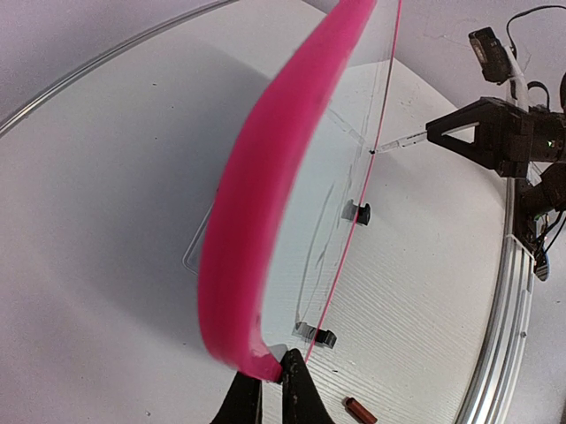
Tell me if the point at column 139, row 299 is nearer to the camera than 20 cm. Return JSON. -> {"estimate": false}
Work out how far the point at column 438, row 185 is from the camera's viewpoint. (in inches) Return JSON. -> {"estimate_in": 17.2}
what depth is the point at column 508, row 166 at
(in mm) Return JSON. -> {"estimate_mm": 227}
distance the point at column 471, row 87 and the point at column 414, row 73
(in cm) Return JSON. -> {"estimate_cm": 14.3}
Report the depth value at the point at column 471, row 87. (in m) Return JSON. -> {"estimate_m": 0.550}
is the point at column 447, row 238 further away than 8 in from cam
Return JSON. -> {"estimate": true}
